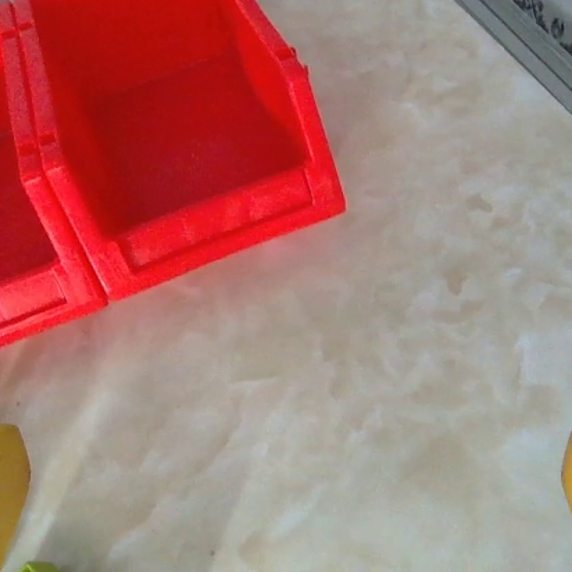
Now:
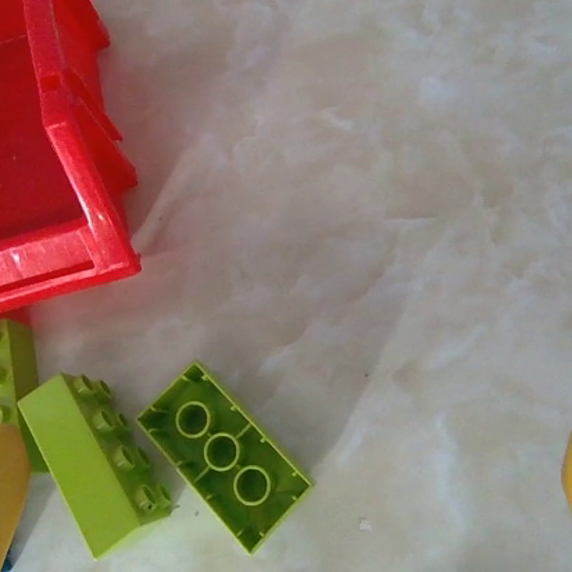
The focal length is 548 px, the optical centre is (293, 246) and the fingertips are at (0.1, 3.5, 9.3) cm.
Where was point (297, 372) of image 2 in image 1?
[144, 558]
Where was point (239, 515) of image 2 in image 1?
out of view
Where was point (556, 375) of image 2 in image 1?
[396, 532]
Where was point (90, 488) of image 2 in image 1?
out of view
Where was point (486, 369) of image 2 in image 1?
[329, 533]
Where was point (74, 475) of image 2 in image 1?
out of view
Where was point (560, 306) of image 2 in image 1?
[398, 455]
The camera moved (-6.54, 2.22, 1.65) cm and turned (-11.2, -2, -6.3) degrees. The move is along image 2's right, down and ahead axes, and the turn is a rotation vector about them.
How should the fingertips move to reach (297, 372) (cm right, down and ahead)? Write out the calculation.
Same point in image 1: (144, 558)
Lens distortion: small
With the camera's turn undone = (144, 558) rotated by (11.2, 2, 6.3) degrees = (151, 412)
Shift in x = 151 - 297 = -146 px
Pixels from centre = 151 - 293 = -142 px
Depth = (focal length * move right - pixels from centre * move ahead) / shift = (548 * (-6.54) - (-142) * 1.65) / (-146) = (-3583.92 - (-234.3)) / (-146) = -3349.62 / (-146) = 22.9 cm
Right of the camera = (x - centre x) * depth / focal length = (297 - 293) * 22.9 / 548 = 0.2 cm
Down from the camera = (y - centre y) * depth / focal length = (372 - 246) * 22.9 / 548 = 5.3 cm
From the fingertips = (right, down, depth) - fingertips = (0.2, 5.3, 22.9) - (0.1, 3.5, 9.3) = (0.1, 1.8, 13.6) cm
Between the fingers? no
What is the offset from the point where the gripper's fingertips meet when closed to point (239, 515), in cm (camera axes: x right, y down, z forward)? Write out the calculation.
Same point in image 1: out of view, so can't triangulate
Estimated depth ~ 19.3 cm
Right of the camera = (x - centre x) * depth / focal length = (239 - 293) * 19.3 / 548 = -1.9 cm
Down from the camera = (y - centre y) * depth / focal length = (515 - 246) * 19.3 / 548 = 9.5 cm
From the fingertips = (right, down, depth) - fingertips = (-1.9, 9.5, 19.3) - (0.1, 3.5, 9.3) = (-2.0, 6.0, 10.0) cm
Between the fingers? no
